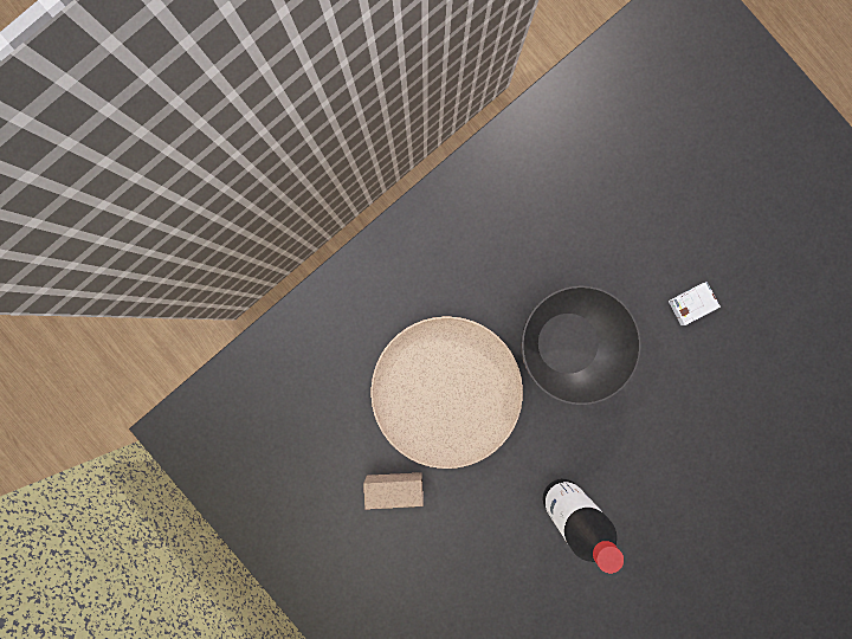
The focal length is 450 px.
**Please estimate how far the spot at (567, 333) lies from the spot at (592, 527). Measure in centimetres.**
27

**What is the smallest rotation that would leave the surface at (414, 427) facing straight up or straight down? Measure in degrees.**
0

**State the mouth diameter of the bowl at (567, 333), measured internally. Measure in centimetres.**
16

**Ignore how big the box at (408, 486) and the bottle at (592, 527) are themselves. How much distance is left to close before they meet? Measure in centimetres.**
18

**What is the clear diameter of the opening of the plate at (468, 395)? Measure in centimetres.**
22

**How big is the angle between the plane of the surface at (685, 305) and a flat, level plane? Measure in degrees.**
0

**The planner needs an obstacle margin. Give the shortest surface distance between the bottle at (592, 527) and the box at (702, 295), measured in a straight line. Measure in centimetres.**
29

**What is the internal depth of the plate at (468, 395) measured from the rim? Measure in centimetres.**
2

